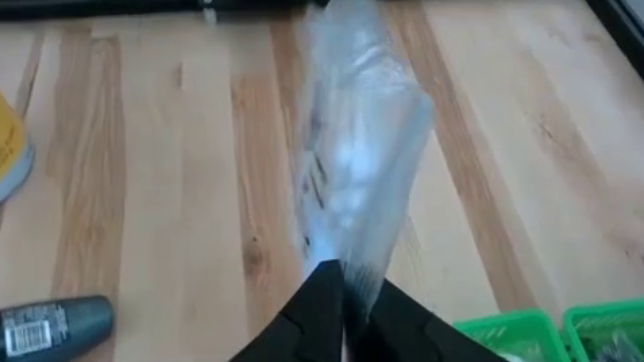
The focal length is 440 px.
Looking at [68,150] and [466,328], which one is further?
[68,150]

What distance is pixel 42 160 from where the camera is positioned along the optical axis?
1.145 feet

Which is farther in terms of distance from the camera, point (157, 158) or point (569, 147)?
point (569, 147)

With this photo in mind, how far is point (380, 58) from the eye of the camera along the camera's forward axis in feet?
0.424

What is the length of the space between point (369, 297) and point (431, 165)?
0.999 feet

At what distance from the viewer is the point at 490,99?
421 millimetres

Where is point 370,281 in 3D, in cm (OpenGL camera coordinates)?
(1.0, -2.1, -8.9)

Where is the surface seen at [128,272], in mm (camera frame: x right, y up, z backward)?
(-137, -65, -303)

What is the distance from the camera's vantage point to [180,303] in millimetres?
294

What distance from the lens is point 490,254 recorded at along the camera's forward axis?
13.07 inches

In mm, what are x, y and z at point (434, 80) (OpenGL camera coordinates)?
(107, 96, -429)

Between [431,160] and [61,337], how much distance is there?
300mm

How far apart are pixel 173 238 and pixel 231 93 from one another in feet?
0.492

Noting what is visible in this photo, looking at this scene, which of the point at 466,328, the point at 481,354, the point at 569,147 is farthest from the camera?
the point at 569,147

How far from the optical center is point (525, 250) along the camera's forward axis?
0.336m

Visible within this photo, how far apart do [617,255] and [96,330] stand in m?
0.377

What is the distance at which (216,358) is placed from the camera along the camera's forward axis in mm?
276

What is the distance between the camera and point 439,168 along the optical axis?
37.2 cm

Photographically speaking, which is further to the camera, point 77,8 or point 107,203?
point 77,8

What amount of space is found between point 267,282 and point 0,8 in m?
0.390

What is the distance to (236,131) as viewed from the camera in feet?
1.244

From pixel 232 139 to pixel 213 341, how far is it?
6.61 inches

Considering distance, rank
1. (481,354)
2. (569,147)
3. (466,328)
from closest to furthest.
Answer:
(481,354), (466,328), (569,147)
